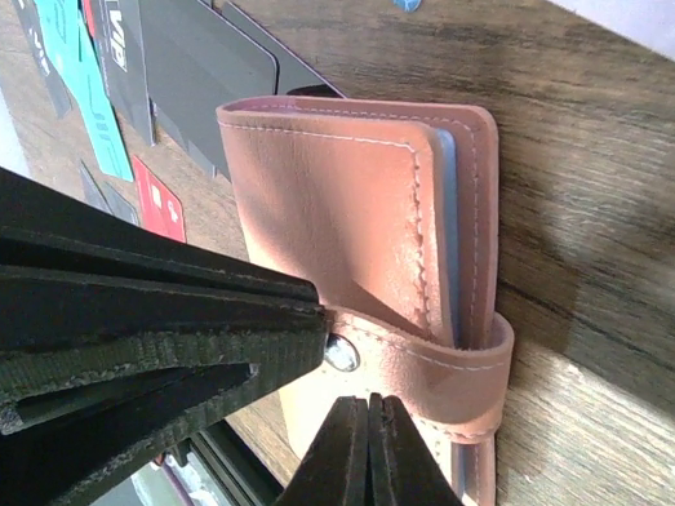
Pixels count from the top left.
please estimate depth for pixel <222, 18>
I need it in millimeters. Approx. 145 millimeters.
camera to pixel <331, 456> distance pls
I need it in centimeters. Approx. 6.9 centimeters.
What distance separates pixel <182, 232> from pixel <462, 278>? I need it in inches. Approx. 6.9 inches.
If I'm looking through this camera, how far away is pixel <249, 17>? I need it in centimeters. Approx. 13.5 centimeters.
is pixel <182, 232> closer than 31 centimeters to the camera Yes.
